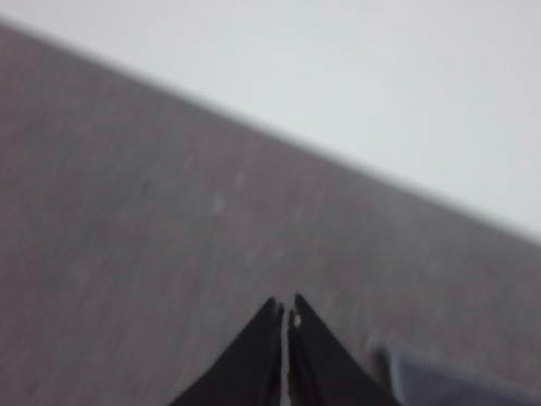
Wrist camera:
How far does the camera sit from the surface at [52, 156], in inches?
19.5 inches

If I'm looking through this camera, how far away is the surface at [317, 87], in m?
0.736 metres

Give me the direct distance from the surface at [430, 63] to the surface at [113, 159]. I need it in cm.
45.7 centimetres

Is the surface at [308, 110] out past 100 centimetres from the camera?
no

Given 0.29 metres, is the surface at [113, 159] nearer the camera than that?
no

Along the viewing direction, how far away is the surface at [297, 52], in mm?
711 millimetres

